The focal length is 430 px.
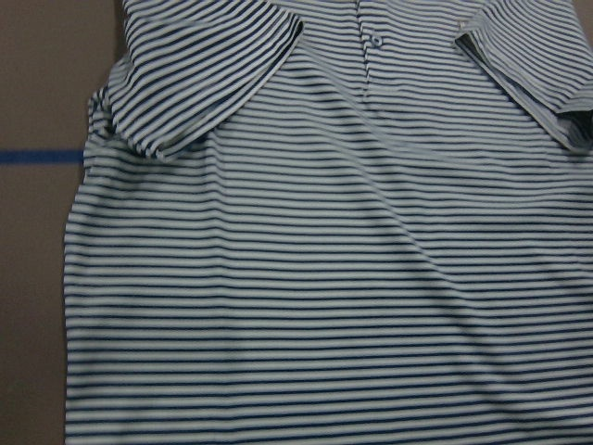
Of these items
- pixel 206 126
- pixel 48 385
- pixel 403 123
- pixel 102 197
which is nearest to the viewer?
pixel 48 385

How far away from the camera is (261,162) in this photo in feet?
0.958

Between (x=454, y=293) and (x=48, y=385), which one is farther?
(x=454, y=293)

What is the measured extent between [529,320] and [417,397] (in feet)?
0.331

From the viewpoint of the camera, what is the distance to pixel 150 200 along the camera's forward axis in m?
0.269

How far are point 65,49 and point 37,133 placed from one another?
0.065 metres

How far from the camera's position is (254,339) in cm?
25.6

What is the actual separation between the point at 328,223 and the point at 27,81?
0.707 feet

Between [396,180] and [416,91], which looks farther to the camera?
[416,91]

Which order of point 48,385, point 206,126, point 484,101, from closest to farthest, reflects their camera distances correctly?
point 48,385 → point 206,126 → point 484,101

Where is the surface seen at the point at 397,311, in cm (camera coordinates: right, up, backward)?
(6.6, -5.6, -28.1)

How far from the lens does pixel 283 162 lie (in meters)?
0.295

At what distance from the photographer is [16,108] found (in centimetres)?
26.9

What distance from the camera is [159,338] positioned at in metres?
0.245

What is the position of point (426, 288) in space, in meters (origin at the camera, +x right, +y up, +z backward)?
(0.087, -0.043, -0.289)

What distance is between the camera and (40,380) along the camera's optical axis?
8.92 inches

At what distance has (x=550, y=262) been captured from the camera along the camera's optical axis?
0.314 meters

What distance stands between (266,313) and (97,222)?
0.115 meters

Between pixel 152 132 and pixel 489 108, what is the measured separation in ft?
0.869

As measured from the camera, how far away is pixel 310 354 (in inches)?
10.22

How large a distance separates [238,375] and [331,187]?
136mm

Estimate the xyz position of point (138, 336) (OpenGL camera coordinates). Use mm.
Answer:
(-89, -63, -243)

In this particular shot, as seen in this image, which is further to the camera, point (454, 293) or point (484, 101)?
point (484, 101)
